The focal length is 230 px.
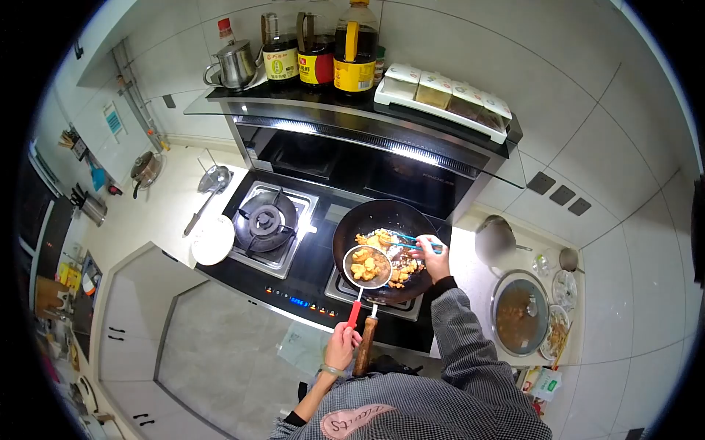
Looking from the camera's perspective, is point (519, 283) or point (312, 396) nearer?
point (312, 396)

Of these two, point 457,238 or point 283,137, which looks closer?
point 457,238

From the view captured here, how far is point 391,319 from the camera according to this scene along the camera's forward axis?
0.867m

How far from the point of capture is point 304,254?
2.484ft

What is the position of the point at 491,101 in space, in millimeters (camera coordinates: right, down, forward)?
(273, -281, 369)

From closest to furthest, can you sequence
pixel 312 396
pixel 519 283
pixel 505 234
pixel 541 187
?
pixel 312 396, pixel 541 187, pixel 519 283, pixel 505 234

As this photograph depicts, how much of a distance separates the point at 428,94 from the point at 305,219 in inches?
23.23

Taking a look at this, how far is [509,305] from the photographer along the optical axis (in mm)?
642

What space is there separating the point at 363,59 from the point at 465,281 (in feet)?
2.460

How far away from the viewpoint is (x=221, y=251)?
68.8cm

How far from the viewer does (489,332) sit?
2.157 ft

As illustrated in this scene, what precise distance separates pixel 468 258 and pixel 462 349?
1.533ft

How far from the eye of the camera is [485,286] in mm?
742

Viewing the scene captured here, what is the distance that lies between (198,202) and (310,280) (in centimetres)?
61.3

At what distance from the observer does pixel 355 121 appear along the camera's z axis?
525 mm

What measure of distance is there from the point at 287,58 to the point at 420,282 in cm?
73.2

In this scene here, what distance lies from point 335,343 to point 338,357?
0.033 m

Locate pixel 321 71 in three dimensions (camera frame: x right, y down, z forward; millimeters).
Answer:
(-102, -375, 426)

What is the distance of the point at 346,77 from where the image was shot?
0.390 m

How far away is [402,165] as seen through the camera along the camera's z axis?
2.848 ft

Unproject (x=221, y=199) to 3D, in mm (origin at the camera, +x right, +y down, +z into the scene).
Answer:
(-598, -136, 801)

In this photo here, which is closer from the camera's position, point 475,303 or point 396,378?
point 396,378

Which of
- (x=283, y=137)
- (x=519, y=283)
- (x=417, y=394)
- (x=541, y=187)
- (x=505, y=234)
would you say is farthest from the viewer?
(x=283, y=137)
